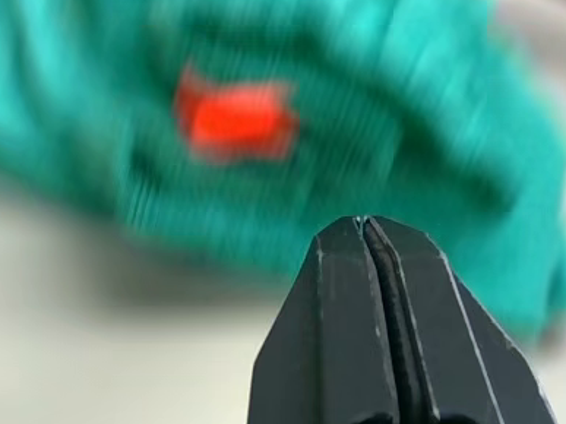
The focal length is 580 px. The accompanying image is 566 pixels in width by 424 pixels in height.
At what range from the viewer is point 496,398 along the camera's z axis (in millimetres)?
58

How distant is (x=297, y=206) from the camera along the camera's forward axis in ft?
0.477

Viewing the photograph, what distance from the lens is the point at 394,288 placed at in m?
0.069

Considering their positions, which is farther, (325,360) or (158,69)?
(158,69)

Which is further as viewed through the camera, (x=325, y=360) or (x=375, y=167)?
(x=375, y=167)

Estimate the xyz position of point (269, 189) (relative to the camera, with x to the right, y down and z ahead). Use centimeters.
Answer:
(-0.3, -0.6, 14.5)

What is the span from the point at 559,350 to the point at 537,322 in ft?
0.053

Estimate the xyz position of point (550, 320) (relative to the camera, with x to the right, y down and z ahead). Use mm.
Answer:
(82, 33, 174)

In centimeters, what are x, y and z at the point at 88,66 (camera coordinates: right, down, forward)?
(-5.2, -3.9, 15.3)

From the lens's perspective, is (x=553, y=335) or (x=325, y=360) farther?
(x=553, y=335)

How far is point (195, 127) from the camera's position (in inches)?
5.63

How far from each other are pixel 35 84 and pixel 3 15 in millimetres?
38

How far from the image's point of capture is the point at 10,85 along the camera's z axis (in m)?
0.150

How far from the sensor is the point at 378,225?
82mm

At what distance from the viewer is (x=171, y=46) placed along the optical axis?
0.154 metres

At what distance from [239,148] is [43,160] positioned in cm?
5.1

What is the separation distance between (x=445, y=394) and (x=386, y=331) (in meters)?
0.010

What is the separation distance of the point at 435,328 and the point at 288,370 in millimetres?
17

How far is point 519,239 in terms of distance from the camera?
0.163 m

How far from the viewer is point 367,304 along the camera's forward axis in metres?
0.066
